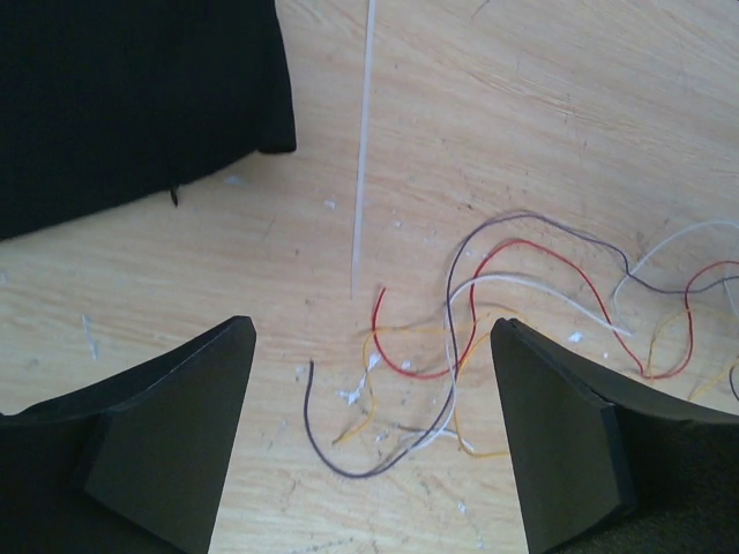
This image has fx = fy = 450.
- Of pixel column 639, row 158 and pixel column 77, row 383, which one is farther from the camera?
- pixel column 639, row 158
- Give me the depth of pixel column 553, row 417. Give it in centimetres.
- 9.6 cm
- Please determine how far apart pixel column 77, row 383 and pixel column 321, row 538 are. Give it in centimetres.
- 17.1 cm
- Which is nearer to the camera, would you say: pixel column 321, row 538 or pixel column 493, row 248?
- pixel column 321, row 538
